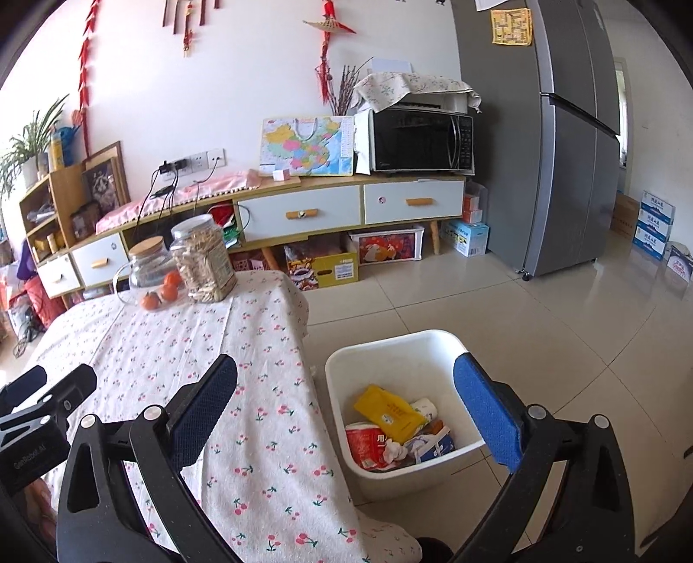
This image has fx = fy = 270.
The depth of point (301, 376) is 31 cm.
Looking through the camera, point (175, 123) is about 89 cm away.
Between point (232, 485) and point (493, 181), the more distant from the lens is point (493, 181).
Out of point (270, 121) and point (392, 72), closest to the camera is point (392, 72).
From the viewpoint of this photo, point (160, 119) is 85 cm away.
